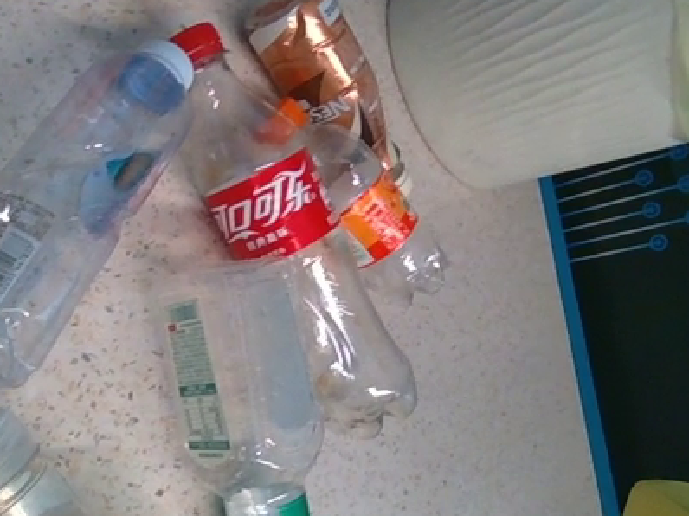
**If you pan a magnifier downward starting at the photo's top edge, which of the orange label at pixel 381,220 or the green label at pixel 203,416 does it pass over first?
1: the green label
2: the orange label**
2

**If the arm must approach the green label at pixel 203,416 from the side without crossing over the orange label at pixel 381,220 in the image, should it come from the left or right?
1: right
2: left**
2

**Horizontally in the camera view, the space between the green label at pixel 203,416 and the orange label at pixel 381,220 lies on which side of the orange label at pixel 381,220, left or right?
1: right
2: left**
2

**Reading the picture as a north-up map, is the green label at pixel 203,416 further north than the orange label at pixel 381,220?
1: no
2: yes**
1

